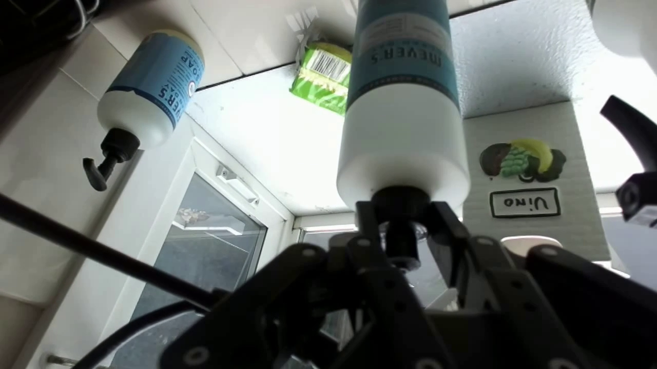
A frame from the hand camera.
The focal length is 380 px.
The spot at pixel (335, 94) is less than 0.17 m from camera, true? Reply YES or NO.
NO

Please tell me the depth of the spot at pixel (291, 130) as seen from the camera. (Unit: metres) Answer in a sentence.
The spot at pixel (291, 130) appears at a camera distance of 0.499 m.

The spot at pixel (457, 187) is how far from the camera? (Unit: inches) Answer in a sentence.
The camera is separated from the spot at pixel (457, 187) by 6.6 in.

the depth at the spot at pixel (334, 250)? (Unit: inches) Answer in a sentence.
In camera coordinates, the spot at pixel (334, 250) has a depth of 5.1 in.

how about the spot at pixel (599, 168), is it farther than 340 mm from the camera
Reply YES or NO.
YES

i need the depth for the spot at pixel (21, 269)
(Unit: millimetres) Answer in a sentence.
In this image, the depth of the spot at pixel (21, 269) is roughly 335 mm.

